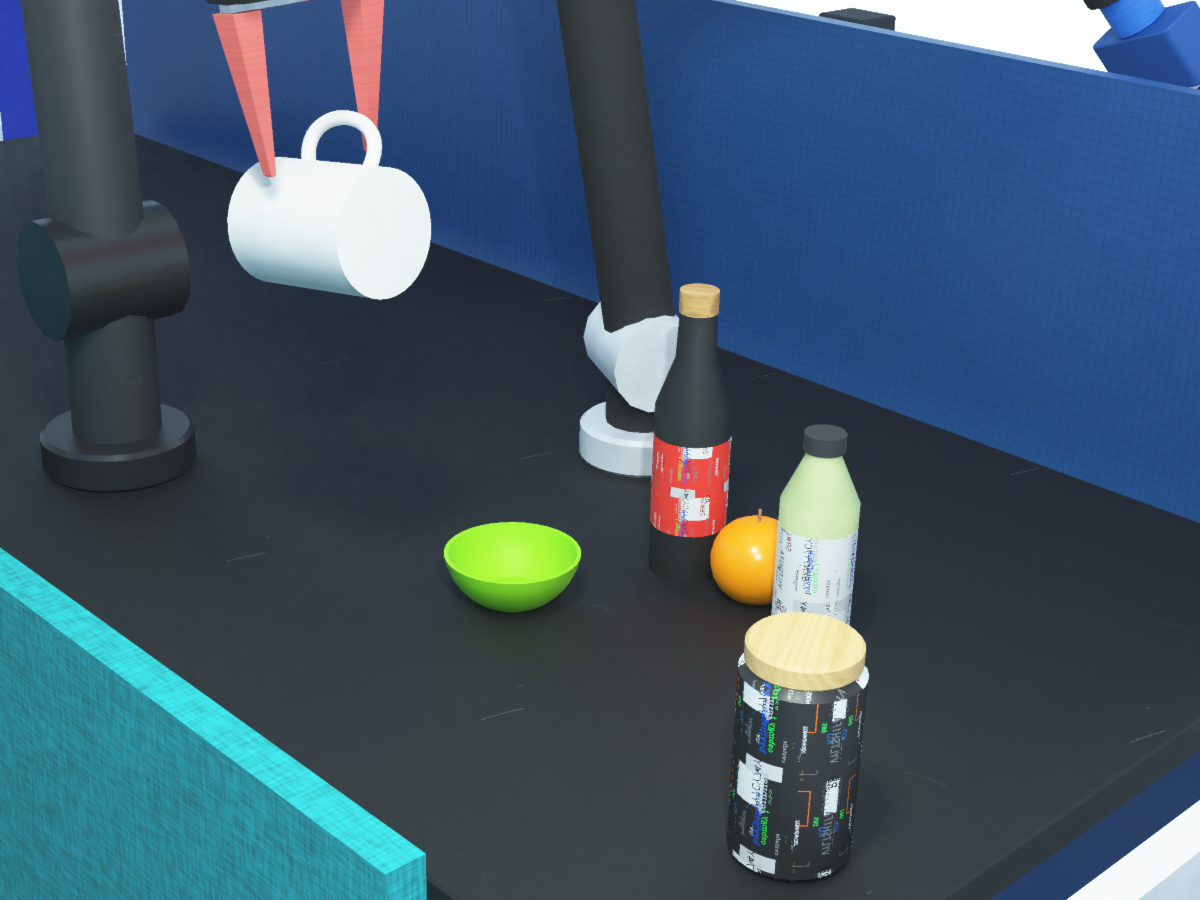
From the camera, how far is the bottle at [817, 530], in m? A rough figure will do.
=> 1.3m
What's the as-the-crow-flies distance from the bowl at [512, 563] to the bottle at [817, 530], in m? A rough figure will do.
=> 0.3m
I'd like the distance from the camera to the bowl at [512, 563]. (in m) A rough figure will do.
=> 1.4m
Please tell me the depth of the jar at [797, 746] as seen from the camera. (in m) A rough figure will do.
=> 1.0m
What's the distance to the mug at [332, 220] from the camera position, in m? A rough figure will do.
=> 1.2m
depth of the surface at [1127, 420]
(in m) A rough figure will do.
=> 1.6m
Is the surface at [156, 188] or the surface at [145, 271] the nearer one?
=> the surface at [145, 271]
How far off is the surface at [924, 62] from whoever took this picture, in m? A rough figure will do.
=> 1.7m
